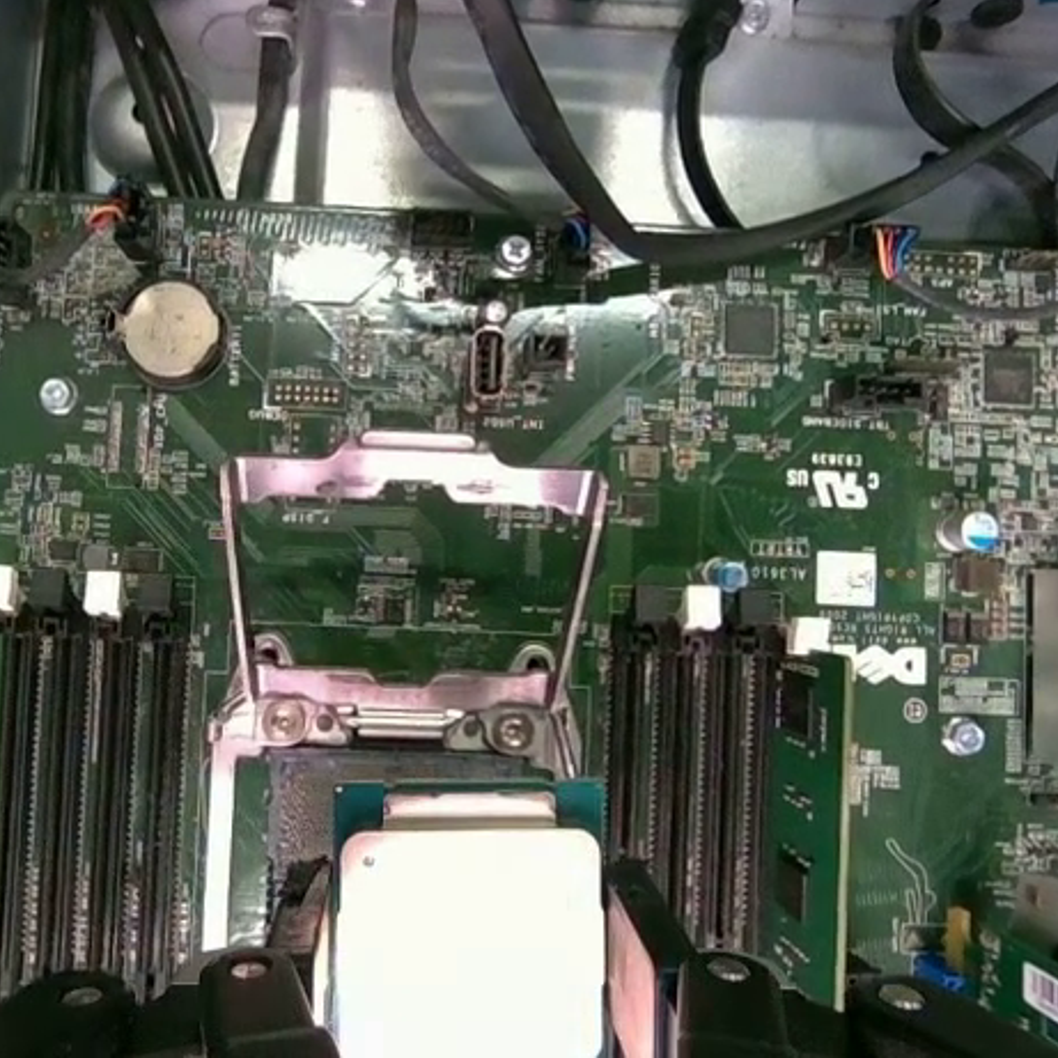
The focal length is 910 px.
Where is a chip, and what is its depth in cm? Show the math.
Pixel: (1008, 368)
Edges: (1009, 347), (1009, 405)
Size in pixels = 405 - 347 = 58 px
Actual size: about 1.3 cm
Distance from the camera = focal length * actual size / size in pixels = 910 * 1.3 / 58 = 20.4 cm
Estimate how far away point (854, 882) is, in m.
0.191
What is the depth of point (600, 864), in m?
0.146
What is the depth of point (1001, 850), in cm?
19.2
